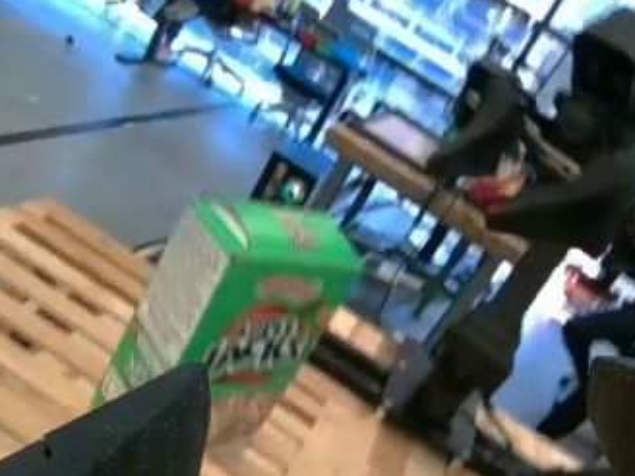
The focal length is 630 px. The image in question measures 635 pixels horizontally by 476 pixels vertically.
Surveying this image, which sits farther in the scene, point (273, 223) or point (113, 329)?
point (113, 329)

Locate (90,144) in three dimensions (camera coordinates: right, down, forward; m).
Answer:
(-1.050, -0.430, 2.964)

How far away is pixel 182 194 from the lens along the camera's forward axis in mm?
2994

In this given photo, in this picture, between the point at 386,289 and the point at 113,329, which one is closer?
the point at 113,329

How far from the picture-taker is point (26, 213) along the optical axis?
40.2 cm

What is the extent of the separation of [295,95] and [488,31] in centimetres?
133.0

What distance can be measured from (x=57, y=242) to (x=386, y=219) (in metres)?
2.99

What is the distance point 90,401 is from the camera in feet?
0.98

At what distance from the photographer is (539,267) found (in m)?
0.67

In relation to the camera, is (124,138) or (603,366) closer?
(603,366)

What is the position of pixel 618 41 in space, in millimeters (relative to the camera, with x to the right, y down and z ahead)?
(164, -107, 341)

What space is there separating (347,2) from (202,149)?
1483 mm

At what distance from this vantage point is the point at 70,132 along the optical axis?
9.748 ft

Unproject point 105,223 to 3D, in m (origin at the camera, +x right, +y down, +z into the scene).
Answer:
(-0.811, -0.052, 2.439)

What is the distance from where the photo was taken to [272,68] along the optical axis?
428.4 centimetres

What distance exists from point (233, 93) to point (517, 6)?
6.423ft

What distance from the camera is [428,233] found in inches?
135.52

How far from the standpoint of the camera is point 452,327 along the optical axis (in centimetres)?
69.7

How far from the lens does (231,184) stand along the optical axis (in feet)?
11.12

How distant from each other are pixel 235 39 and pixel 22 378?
14.065 feet

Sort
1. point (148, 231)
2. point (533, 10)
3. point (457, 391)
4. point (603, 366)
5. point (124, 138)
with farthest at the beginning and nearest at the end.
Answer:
point (533, 10) → point (124, 138) → point (148, 231) → point (457, 391) → point (603, 366)

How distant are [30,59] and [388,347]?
327.6cm

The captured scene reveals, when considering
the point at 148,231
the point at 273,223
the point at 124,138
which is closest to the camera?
the point at 273,223
